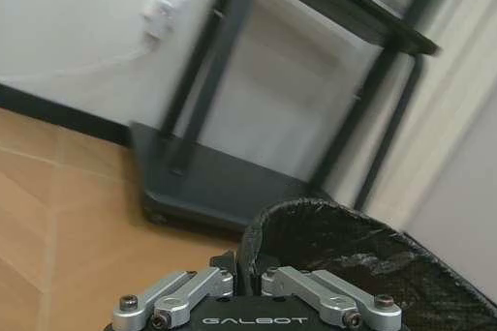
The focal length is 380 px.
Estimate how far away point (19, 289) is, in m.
0.484
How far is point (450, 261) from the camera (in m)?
1.282
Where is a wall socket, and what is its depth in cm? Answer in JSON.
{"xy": [165, 3], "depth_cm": 95.7}
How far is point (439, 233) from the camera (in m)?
1.339
